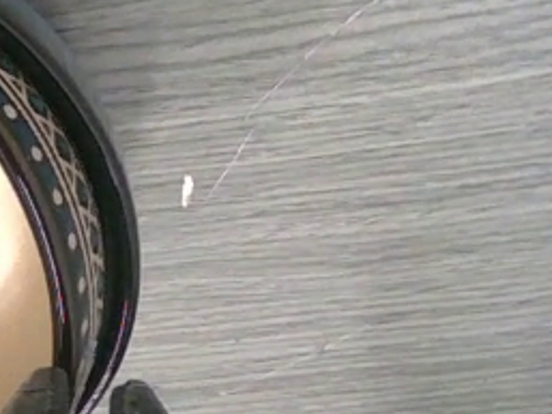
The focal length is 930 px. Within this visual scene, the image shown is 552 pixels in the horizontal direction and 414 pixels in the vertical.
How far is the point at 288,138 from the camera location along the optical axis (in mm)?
229

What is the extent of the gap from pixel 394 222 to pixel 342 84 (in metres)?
0.04

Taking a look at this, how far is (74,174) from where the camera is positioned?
0.15 metres

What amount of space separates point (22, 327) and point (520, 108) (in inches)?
5.18

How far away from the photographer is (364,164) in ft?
0.77

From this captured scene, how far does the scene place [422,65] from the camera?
225 millimetres

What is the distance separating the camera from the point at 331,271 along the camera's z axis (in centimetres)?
24.8

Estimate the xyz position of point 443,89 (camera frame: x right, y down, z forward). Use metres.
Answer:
(0.037, -0.027, 0.228)

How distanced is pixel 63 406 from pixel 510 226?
15.2 cm

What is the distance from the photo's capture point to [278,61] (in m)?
0.22

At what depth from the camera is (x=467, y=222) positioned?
0.24 meters

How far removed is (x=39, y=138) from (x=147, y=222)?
0.318 feet

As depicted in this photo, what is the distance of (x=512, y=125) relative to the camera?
234 mm

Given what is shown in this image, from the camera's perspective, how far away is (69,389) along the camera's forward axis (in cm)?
13.7

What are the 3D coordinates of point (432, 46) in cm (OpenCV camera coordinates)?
(3.4, -3.6, 22.3)

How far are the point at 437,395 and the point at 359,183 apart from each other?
7.2 centimetres

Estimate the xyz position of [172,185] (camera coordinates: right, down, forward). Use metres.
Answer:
(-0.026, -0.005, 0.232)
